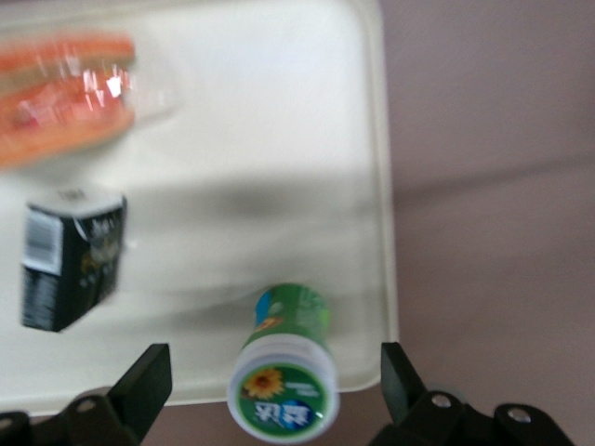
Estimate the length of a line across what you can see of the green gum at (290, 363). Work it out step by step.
Actual size: about 4.9 cm
Edge pixels: (235, 363), (334, 363)
Apparent size = 334 - 235 = 99 px
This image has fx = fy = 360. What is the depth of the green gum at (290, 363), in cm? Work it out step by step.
Depth = focal length * actual size / apparent size = 360 * 4.9 / 99 = 17.8 cm
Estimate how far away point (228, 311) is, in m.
0.255
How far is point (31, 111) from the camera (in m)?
0.164
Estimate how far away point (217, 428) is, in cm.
28.4
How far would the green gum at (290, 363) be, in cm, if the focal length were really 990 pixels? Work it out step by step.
Depth = focal length * actual size / apparent size = 990 * 4.9 / 99 = 49.0 cm
